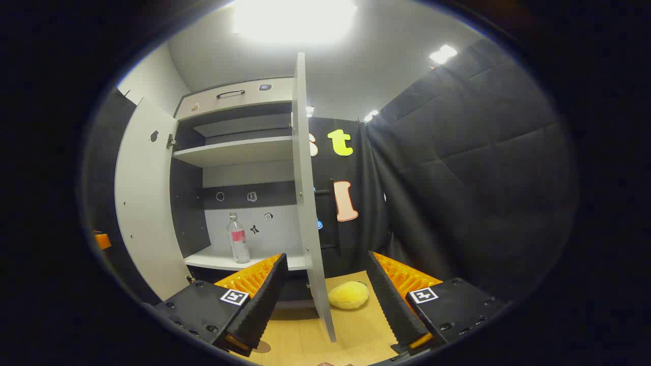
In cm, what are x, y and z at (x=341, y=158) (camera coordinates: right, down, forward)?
(12.0, -24.9, 123.6)

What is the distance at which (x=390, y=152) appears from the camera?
1103mm

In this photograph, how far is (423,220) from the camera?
823mm

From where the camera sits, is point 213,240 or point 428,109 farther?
point 428,109

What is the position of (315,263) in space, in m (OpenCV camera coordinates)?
(-0.015, 0.121, 0.202)

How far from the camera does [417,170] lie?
2.785 ft

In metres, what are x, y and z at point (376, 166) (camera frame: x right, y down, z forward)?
(0.414, -0.186, 1.270)

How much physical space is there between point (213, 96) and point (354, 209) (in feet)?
3.83

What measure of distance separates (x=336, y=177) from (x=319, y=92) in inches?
76.29

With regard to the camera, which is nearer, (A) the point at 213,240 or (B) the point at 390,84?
(A) the point at 213,240

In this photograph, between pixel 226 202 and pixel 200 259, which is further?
pixel 226 202

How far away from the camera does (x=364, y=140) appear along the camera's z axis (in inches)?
54.22

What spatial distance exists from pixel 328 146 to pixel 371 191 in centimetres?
51.9

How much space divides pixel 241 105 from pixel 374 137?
1.10 meters

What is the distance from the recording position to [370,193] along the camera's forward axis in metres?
1.22

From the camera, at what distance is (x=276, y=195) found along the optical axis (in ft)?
2.38

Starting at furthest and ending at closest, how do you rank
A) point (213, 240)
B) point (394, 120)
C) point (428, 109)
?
point (394, 120) → point (428, 109) → point (213, 240)

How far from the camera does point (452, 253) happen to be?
22.75 inches

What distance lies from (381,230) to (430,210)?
461 millimetres

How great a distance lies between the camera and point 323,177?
3.662 ft

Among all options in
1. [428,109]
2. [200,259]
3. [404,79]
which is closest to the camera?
[200,259]

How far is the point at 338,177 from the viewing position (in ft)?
3.84

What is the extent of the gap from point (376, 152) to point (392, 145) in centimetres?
21.9
